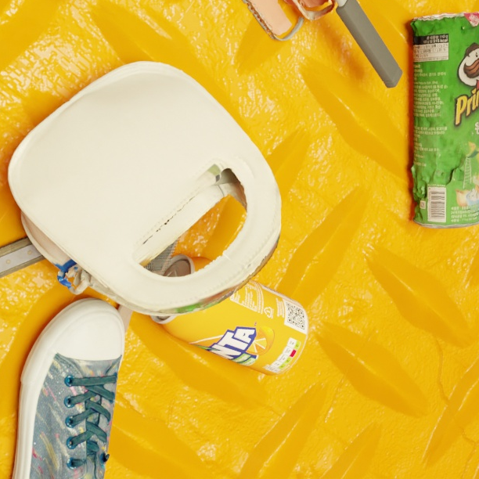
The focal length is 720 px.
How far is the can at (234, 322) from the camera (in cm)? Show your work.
Opposite edges: (163, 273), (307, 339)
Physical size ~ 15.1 cm
Size in the image = sqrt((307 - 163)**2 + (339 - 273)**2) = 158 px
Depth = focal length * physical size / size in the image = 720 * 15.1 / 158 = 68.8 cm
